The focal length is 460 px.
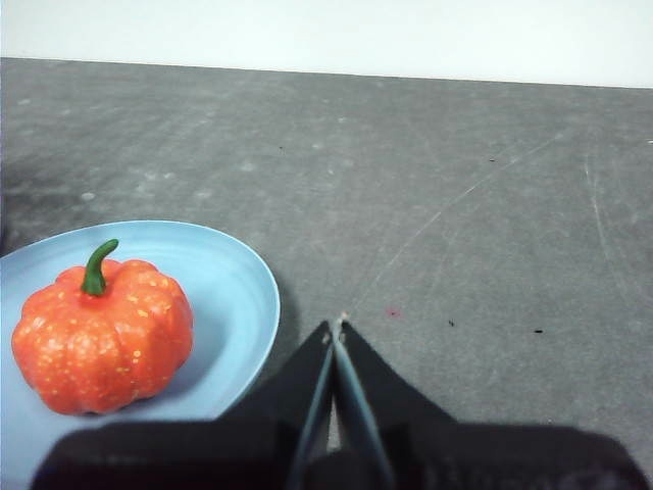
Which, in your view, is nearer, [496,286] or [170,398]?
[170,398]

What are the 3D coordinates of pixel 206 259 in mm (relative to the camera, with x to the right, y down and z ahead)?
(-91, 11, 327)

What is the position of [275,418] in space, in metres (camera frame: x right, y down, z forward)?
(-0.010, 0.029, 0.076)

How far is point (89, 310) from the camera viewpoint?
21.9 centimetres

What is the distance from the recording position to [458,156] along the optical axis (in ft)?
1.611

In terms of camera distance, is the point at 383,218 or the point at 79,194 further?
the point at 79,194

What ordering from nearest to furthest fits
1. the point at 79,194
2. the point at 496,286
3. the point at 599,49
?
the point at 496,286 → the point at 79,194 → the point at 599,49

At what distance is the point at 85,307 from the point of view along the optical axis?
221mm

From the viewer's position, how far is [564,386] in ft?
0.839

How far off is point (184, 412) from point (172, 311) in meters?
0.055

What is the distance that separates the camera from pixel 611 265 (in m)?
0.340

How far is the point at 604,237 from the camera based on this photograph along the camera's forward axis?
37.0 centimetres

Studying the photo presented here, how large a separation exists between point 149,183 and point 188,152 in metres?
0.072

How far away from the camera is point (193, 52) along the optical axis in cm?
75.8

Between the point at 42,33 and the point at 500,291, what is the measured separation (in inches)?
33.45

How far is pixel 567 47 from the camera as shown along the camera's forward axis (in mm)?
668

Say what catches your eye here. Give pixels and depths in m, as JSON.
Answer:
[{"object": "pumpkin", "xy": [102, 334], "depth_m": 0.211}]

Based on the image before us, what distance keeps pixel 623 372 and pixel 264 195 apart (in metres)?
0.302
